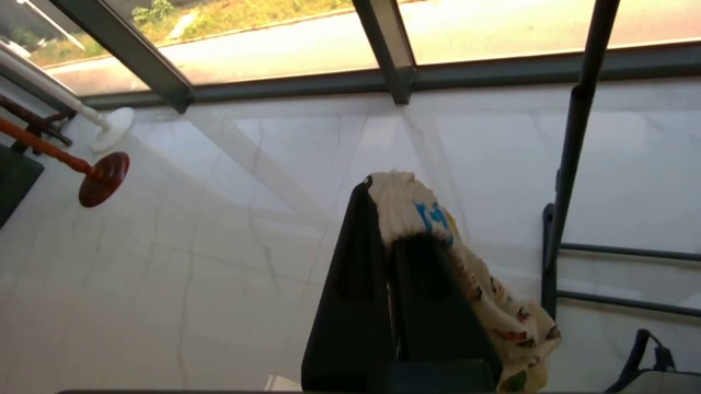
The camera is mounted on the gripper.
> Quick one: depth of point [467, 59]? Round it.
83 cm
> Depth to point [440, 25], please. Round it.
80 cm
> Could you tell me how far apart point [609, 161] and point [467, 59] really are? Round it.
37 cm
> Point [609, 161] is how far from the camera? Round it.
64 cm
